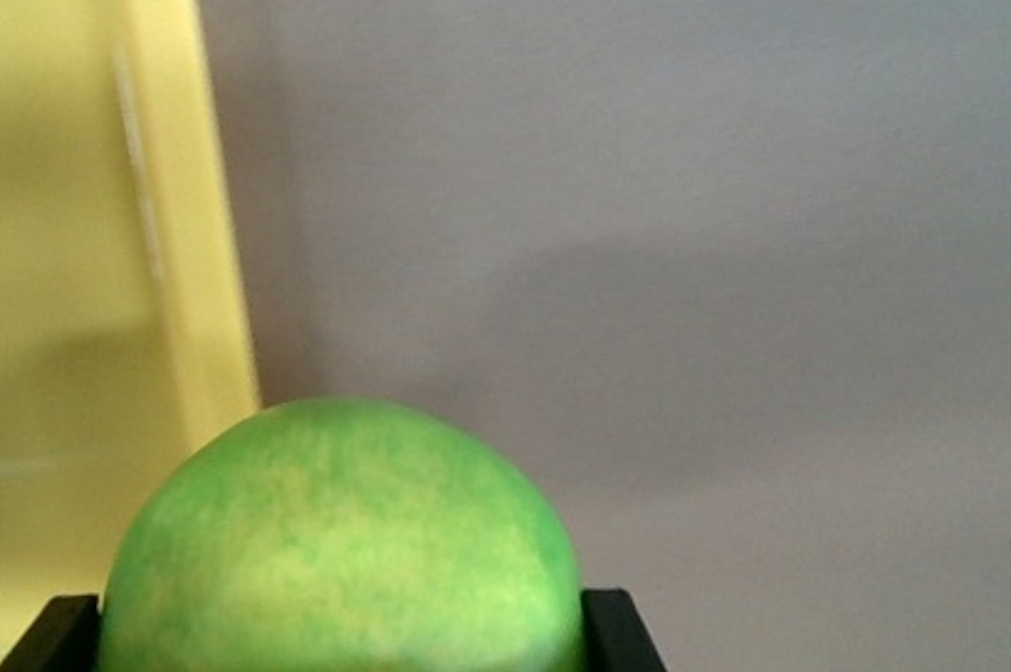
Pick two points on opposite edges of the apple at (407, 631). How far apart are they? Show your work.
True span ≈ 7.1 cm
Endpoints: (100, 631), (584, 631)
Apparent span = 584 − 100 = 484 px
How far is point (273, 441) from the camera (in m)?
0.149
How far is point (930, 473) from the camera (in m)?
0.304
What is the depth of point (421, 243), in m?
0.266
